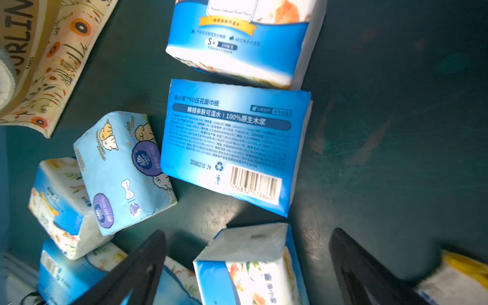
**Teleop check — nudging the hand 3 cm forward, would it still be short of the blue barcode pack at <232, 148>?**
yes

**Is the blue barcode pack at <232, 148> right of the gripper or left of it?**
left

